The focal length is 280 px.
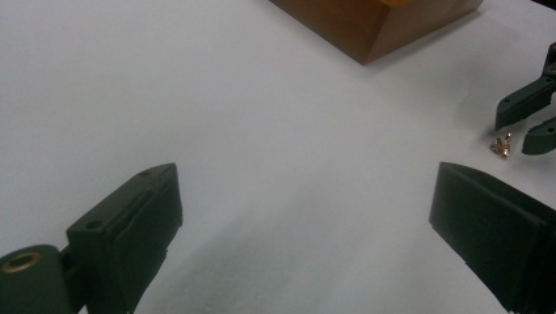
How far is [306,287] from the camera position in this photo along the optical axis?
0.123 metres

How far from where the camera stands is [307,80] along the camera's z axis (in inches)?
8.50

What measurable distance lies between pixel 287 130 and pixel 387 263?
0.094 metres

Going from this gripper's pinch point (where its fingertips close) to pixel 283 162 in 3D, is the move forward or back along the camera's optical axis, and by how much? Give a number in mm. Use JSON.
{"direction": "forward", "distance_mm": 51}

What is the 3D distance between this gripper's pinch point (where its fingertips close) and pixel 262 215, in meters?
0.040

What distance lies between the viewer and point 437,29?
1.022ft

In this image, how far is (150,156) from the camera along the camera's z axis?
0.151 metres

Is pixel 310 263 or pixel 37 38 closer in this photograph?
pixel 310 263

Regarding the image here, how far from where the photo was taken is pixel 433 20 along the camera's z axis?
0.283 m

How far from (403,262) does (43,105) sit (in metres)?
0.211

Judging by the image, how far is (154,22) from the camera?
9.02 inches

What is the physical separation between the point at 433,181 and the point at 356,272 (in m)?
0.084

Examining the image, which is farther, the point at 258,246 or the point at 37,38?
the point at 37,38

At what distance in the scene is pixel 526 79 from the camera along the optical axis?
0.280m

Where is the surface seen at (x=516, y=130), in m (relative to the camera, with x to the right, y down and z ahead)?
(0.190, -0.021, 0.223)

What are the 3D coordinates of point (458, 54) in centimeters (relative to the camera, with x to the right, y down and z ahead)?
(18.5, -10.4, 28.7)

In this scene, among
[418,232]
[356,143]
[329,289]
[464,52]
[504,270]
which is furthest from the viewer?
[464,52]

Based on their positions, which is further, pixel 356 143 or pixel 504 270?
pixel 356 143

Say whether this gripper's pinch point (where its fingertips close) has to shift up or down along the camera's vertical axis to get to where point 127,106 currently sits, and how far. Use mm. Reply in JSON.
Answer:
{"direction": "up", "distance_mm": 37}

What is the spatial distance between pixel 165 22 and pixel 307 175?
0.178m

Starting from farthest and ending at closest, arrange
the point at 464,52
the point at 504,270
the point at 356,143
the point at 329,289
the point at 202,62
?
the point at 464,52, the point at 202,62, the point at 356,143, the point at 329,289, the point at 504,270

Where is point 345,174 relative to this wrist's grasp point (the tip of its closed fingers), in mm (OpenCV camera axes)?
(29, 4, 53)

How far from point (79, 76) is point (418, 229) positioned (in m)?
0.222

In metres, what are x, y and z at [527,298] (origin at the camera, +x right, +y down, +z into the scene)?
(0.050, 0.028, 0.056)

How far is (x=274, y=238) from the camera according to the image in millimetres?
134

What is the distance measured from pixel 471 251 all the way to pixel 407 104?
0.560 ft

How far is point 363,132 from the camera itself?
0.624ft
